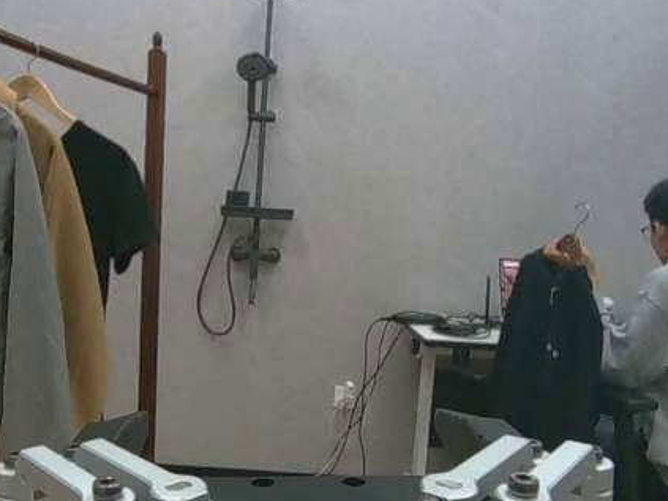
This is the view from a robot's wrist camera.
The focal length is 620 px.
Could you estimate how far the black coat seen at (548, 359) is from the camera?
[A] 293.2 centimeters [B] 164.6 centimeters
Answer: B
